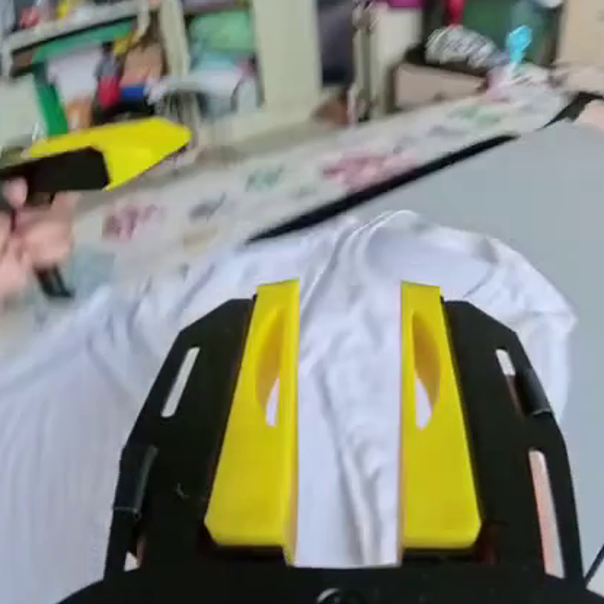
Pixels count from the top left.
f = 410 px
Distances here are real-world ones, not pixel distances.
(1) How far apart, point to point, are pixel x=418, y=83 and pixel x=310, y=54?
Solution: 1.40m
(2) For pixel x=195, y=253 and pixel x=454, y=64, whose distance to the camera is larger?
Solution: pixel x=454, y=64
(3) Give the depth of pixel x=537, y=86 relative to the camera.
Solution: 1.73m
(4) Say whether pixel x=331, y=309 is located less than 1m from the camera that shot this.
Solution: yes
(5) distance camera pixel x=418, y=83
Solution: 2.17m
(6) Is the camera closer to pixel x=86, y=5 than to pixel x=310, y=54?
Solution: yes
